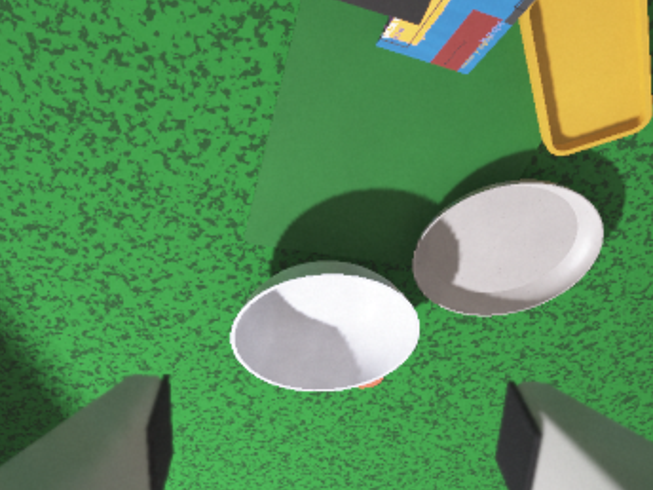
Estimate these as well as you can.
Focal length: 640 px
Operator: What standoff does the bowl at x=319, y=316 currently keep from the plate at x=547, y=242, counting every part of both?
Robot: 1.8 centimeters
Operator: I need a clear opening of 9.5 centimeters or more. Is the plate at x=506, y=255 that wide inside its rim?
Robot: yep
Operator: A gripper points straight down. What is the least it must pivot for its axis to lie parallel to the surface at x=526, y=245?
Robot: 90°
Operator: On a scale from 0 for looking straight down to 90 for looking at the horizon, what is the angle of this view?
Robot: 45°
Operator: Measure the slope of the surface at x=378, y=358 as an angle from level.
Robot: 63°
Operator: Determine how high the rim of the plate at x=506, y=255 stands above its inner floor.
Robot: 1.5 centimeters
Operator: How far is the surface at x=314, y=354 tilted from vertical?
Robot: 41°
